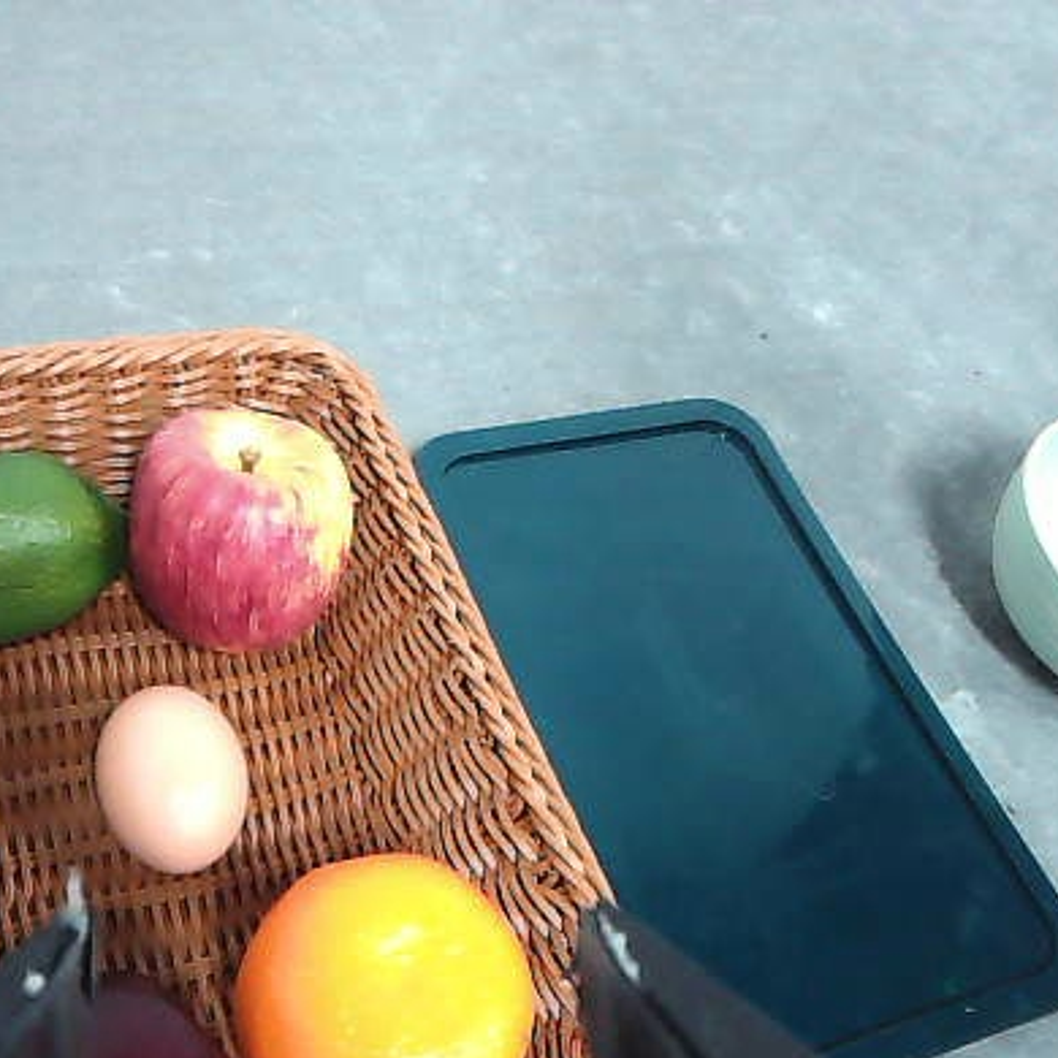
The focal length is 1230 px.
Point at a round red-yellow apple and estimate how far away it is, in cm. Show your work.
Position in the image: (240, 530)
Opposite edges: (241, 410), (241, 649)
Apparent span = 649 - 410 = 239 px
Real span ≈ 7.4 cm
Depth = focal length · real span / apparent span = 1230 · 7.4 / 239 = 38.1 cm
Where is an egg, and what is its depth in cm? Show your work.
Position in the image: (172, 771)
Opposite edges: (172, 687), (172, 872)
Apparent span = 872 - 687 = 185 px
Real span ≈ 5.4 cm
Depth = focal length · real span / apparent span = 1230 · 5.4 / 185 = 35.9 cm
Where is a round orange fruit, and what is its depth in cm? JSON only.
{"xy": [383, 983], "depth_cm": 30.2}
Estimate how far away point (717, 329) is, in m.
0.57
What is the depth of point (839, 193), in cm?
65.0
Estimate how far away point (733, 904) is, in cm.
40.9
